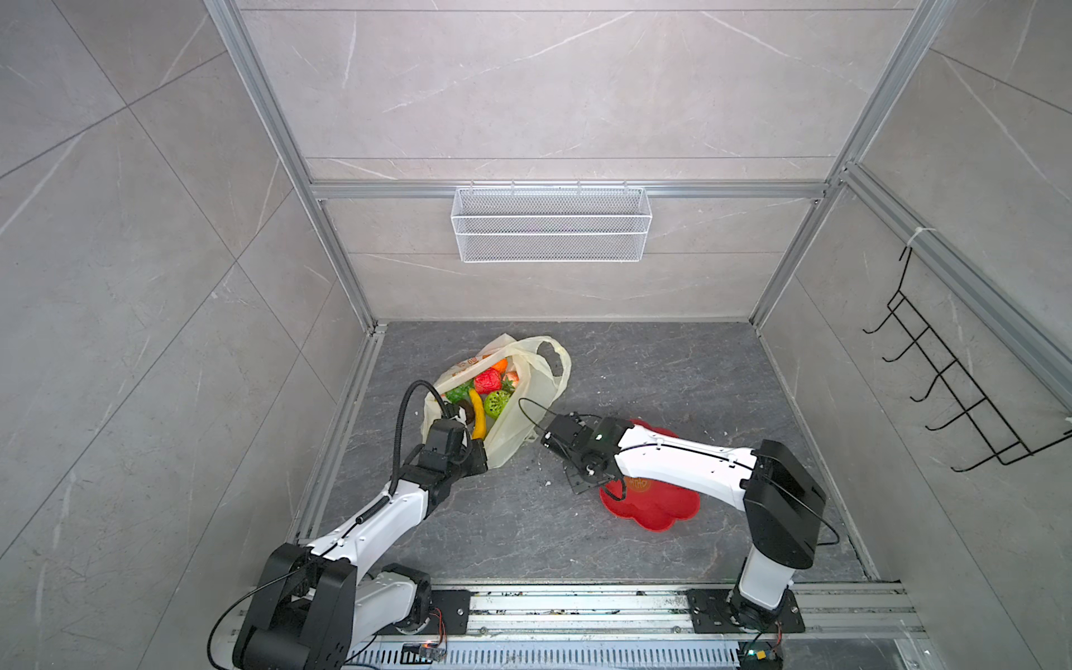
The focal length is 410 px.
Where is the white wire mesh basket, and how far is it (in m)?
(517, 234), 0.945 m
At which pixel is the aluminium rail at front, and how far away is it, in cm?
(567, 615), 76.1 cm
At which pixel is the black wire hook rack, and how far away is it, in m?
(949, 370), 0.686 m
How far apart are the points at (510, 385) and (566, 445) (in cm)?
38.8
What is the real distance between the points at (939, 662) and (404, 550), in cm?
99.2
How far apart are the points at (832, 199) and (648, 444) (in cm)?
79.7
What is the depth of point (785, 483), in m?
0.511
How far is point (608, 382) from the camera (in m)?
1.092
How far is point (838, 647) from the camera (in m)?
0.720
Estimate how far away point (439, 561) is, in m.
0.815
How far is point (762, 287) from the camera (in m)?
1.172
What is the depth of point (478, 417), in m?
0.990
